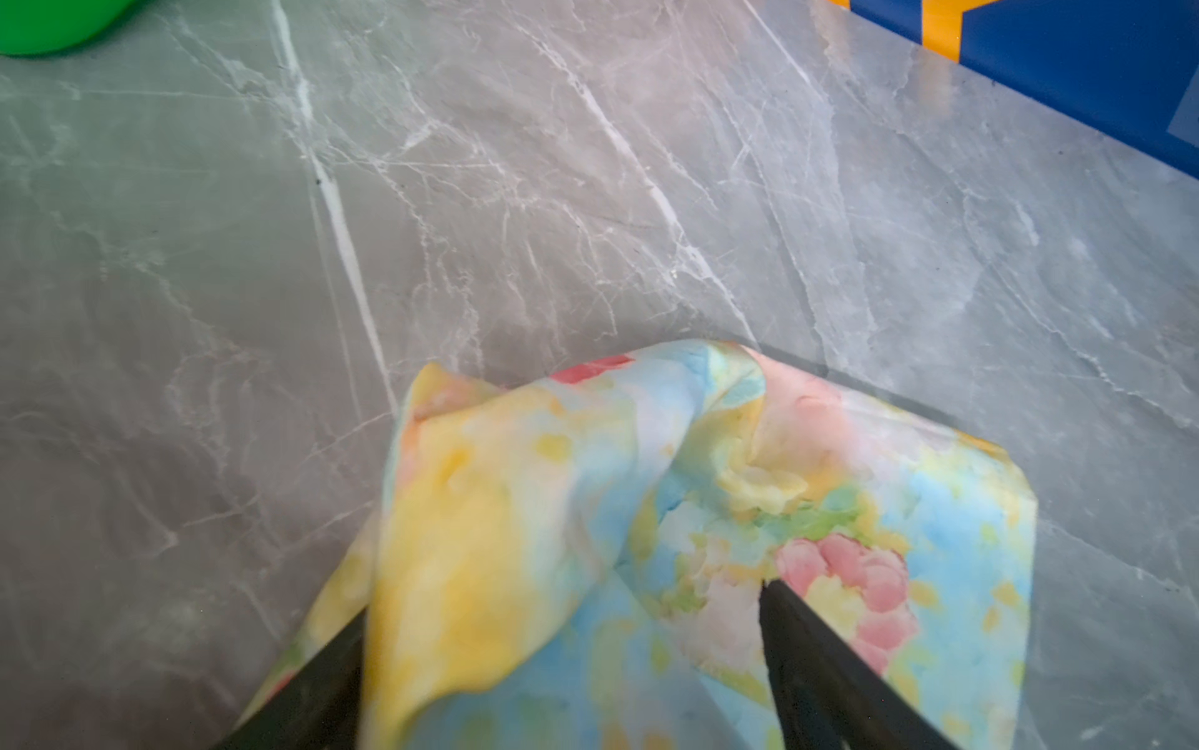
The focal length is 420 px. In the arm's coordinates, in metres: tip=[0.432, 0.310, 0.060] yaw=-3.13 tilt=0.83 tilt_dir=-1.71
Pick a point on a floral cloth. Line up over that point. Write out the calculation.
Floral cloth: pixel (809, 475)
Where the gripper would land: (567, 584)
Error right in the image ≈ 0.079 m
Error up in the image ≈ 0.032 m
Image right, in the arm's axes = (cos(yaw), sin(yaw)) = (cos(-3.13), sin(-3.13)) = (-1.000, -0.012)
Image up, in the arm's axes = (-sin(yaw), cos(yaw)) = (0.012, -1.000)
Move = error right × image right + error up × image up = 0.079 × (-1.000, -0.012) + 0.032 × (0.012, -1.000) = (-0.079, -0.033) m
Goal = tip + move = (0.432, 0.310) + (-0.079, -0.033) = (0.353, 0.277) m
Distance to move = √((-0.079)² + (-0.033)²) = 0.086 m
Lined up before moving (within 0.02 m)? 0.086 ≥ 0.02, so no
